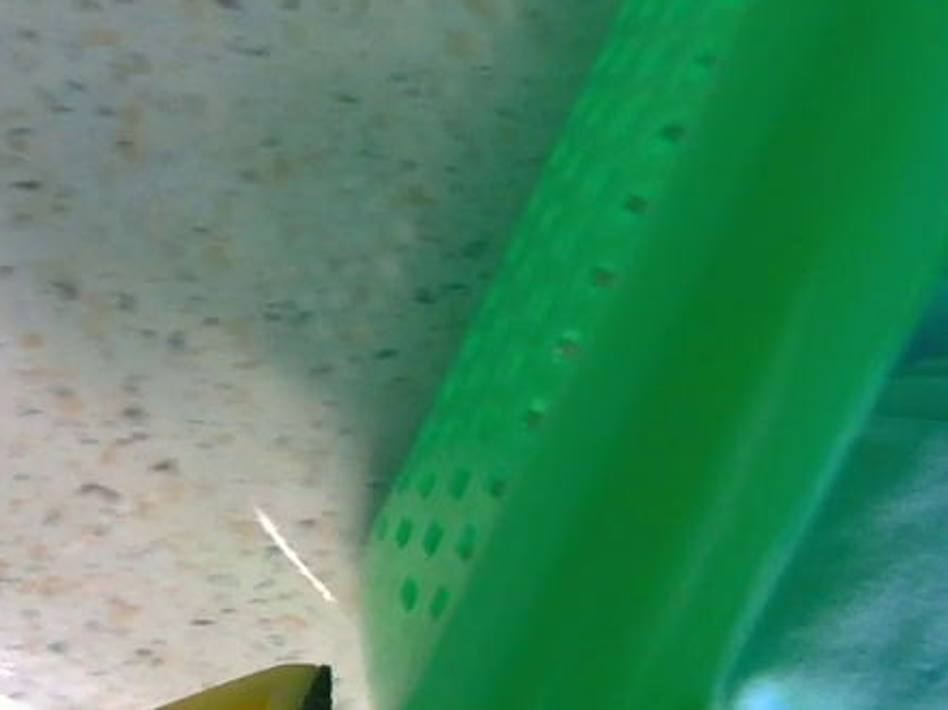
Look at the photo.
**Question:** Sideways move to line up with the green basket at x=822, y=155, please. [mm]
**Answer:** Right by 23 mm.

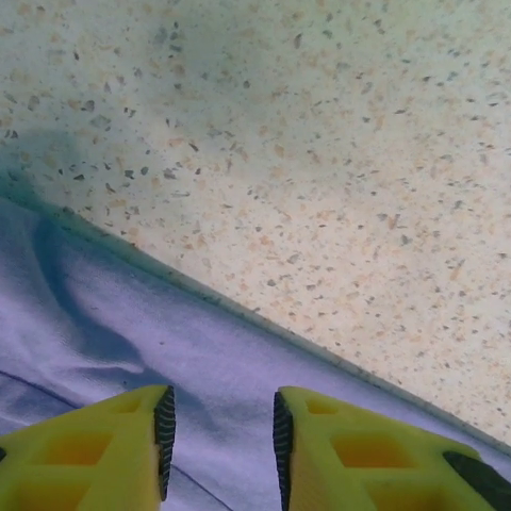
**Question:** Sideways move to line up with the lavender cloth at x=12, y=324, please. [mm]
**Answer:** Left by 63 mm.

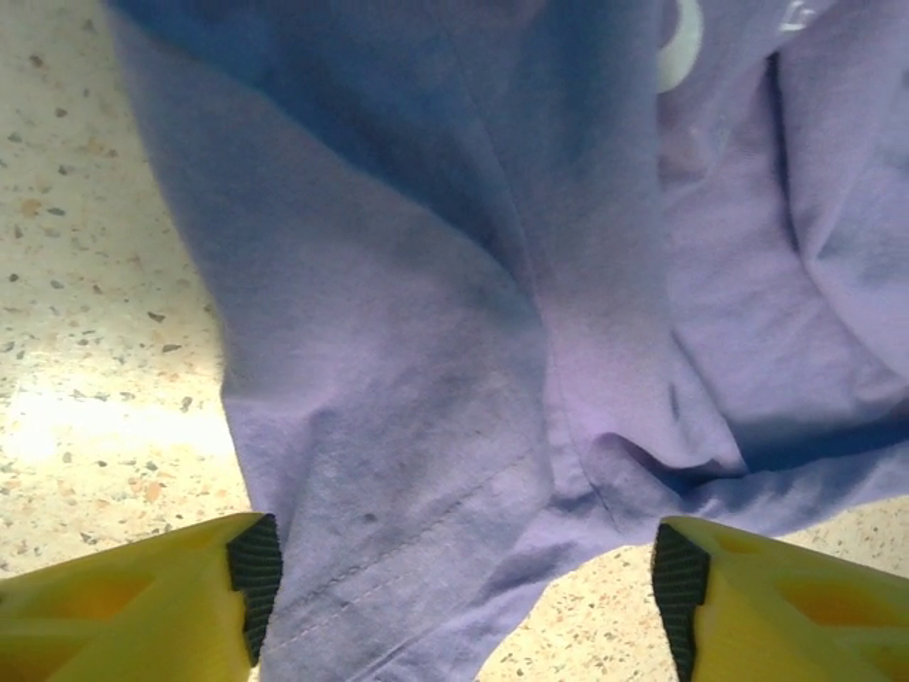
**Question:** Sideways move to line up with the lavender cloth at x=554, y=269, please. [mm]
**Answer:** Right by 22 mm.

